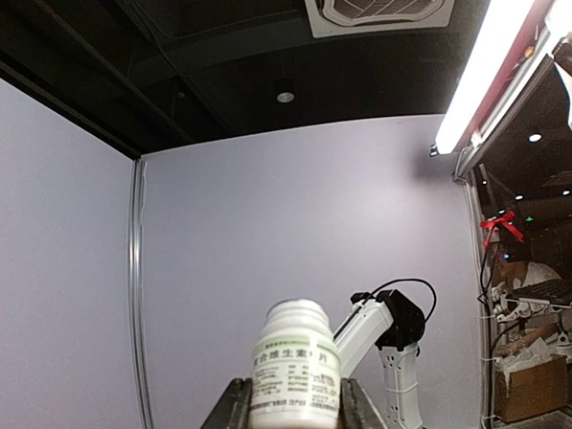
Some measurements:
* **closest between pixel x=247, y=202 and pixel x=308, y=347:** Pixel x=308, y=347
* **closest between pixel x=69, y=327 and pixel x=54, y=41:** Pixel x=69, y=327
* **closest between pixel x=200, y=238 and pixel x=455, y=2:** Pixel x=200, y=238
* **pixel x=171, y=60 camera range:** 237.6 cm
